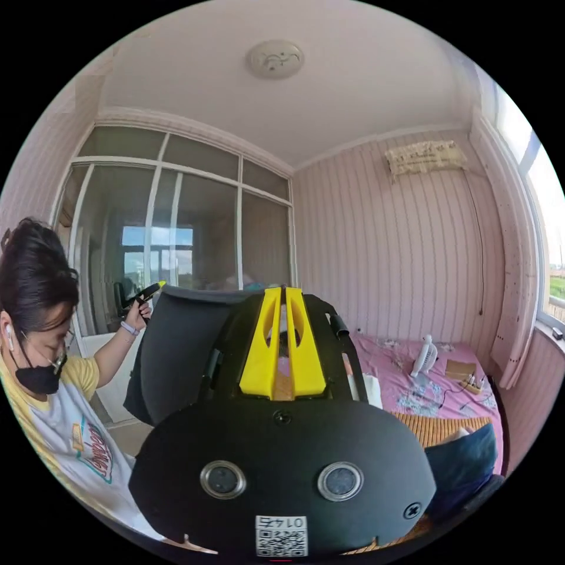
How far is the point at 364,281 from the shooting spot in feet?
6.07

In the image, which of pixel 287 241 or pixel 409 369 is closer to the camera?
pixel 409 369

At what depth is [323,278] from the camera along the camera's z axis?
2.19m

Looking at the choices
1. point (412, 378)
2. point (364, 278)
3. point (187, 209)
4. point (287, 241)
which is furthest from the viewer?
point (287, 241)

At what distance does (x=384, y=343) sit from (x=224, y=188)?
248.6 centimetres

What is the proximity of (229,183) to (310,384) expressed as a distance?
2137 mm

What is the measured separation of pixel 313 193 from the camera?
216.2 cm

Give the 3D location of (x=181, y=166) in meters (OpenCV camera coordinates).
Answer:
(-1.028, -1.230, 1.205)

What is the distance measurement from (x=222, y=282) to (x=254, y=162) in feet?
5.47

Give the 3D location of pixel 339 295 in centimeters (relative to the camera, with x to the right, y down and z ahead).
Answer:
(73.0, 8.3, 206.4)

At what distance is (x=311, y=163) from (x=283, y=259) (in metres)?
1.61

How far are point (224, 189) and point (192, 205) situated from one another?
0.44 m

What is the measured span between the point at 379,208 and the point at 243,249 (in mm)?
1732

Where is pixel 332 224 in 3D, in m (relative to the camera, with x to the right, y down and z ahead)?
(0.660, -0.852, 2.036)

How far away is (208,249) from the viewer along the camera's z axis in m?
1.62

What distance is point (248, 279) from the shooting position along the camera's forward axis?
6.691ft

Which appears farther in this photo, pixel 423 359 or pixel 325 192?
pixel 325 192

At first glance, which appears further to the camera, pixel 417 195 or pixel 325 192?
pixel 325 192

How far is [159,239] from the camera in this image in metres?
1.24

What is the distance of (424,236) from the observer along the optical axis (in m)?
1.34

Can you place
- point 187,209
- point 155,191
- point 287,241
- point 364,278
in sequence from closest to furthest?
point 155,191, point 187,209, point 364,278, point 287,241

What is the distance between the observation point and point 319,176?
207.2 cm

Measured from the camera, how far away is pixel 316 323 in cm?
8.5
